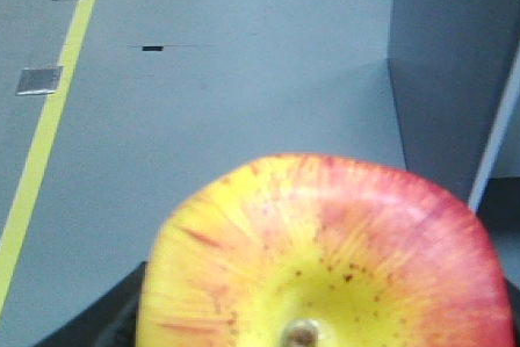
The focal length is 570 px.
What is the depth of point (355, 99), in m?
1.662
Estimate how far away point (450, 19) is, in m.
0.989
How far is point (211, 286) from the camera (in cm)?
9.8
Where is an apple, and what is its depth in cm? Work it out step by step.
Location: (325, 317)
Endpoints: (139, 306), (508, 306)
Size in the image = 508 - 139 = 369 px
Real size: about 6.4 cm
Distance from the camera = focal length * real size / size in the image = 570 * 6.4 / 369 = 9.9 cm
